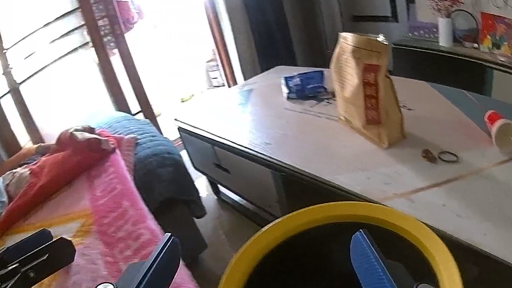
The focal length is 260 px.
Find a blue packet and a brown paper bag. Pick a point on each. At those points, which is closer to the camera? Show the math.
Blue packet: pixel (305, 85), depth ≈ 89.3 cm
Brown paper bag: pixel (366, 98), depth ≈ 52.1 cm
Compare the depths: 52.1 < 89.3
Closer to the camera: brown paper bag
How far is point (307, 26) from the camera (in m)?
1.876
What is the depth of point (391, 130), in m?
0.548
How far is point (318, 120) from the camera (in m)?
0.739
